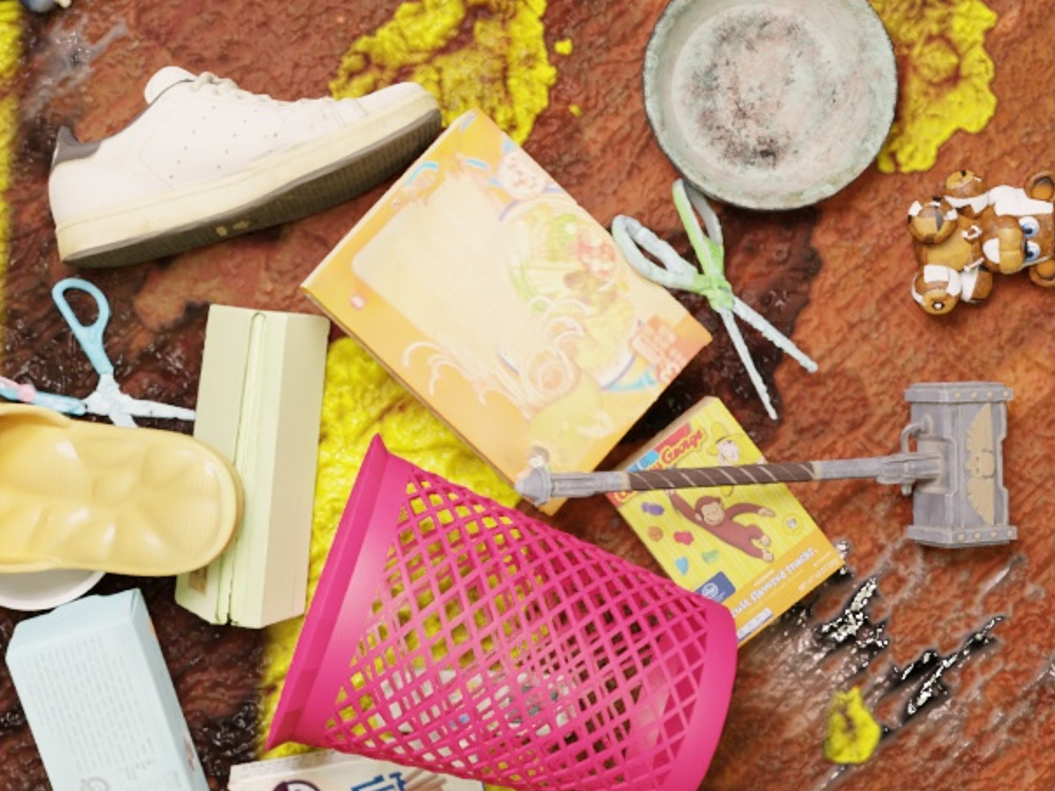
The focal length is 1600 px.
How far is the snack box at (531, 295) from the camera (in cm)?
94.7
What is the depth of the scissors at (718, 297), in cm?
95.1
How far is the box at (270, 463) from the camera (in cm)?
95.5
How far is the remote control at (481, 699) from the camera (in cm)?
98.4
